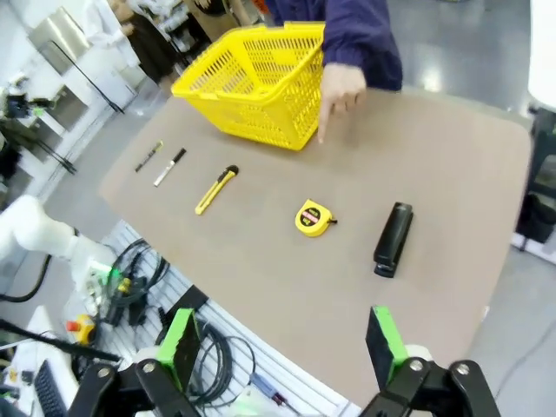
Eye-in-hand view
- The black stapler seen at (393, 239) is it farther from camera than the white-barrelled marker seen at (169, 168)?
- Nope.
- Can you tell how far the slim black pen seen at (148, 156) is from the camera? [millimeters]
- The camera is 960 millimeters from the slim black pen seen at (148, 156).
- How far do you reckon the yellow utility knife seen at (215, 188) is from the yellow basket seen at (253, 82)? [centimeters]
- Around 35.4 centimeters, point to point.
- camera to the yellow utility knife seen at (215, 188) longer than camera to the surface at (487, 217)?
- Yep.
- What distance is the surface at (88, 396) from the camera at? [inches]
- 2.8 inches.
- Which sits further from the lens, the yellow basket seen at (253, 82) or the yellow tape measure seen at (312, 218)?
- Farther: the yellow basket
